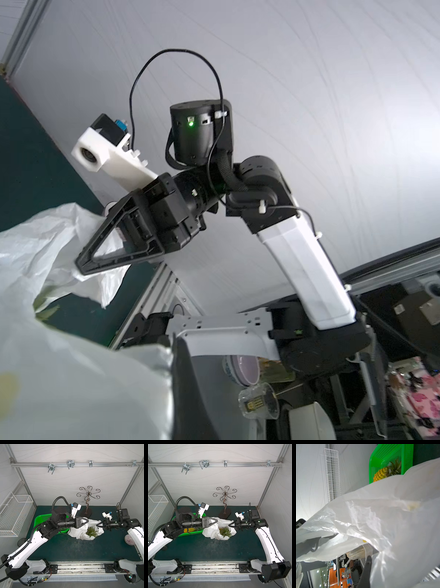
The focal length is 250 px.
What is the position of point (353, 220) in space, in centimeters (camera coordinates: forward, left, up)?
(64.8, -29.8, 0.0)

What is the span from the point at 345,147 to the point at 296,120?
0.115 meters

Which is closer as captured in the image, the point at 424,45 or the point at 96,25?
the point at 424,45

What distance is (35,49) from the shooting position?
22.64 inches

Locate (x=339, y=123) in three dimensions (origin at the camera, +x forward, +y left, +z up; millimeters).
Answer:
(575, -241, 191)

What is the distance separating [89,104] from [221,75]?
0.362 meters

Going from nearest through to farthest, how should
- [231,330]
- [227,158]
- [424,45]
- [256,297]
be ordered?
[227,158], [231,330], [424,45], [256,297]

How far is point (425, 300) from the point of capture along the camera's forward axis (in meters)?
0.628

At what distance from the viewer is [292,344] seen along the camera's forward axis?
0.385 metres

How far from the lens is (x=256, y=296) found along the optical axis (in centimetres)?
79.2

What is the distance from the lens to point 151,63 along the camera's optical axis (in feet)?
1.870

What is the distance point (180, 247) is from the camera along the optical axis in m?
0.236

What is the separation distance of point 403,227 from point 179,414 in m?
0.699

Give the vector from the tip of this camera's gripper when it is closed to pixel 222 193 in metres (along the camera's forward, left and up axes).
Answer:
(0.200, -0.020, 0.077)

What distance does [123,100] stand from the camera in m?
0.606

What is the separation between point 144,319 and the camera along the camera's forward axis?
602 mm

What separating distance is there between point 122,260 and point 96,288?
3.7cm

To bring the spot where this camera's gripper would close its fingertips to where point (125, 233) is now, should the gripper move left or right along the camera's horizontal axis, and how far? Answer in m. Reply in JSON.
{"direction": "left", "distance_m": 0.073}

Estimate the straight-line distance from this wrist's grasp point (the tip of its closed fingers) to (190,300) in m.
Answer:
0.755

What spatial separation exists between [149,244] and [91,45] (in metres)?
0.610

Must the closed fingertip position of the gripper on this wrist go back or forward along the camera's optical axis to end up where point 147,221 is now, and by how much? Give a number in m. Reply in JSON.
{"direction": "forward", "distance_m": 0.132}

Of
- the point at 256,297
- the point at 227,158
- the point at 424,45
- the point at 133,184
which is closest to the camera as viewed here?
the point at 133,184

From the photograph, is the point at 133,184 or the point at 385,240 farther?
the point at 385,240

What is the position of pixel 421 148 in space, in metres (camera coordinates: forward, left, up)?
(0.570, -0.382, 0.132)

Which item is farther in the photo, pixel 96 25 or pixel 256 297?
pixel 256 297

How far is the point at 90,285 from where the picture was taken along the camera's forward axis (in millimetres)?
219

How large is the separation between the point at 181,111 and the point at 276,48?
0.396 meters
